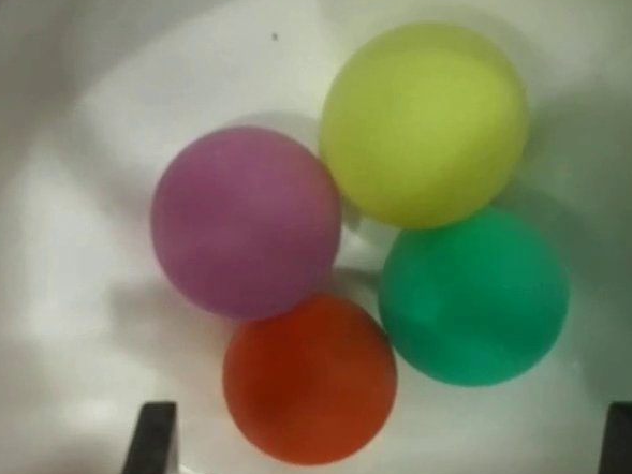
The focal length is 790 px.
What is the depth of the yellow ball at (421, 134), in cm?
16.0
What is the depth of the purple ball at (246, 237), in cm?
17.7
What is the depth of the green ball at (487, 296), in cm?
17.1
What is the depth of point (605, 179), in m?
0.176
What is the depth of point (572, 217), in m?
0.185
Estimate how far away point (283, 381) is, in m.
0.185
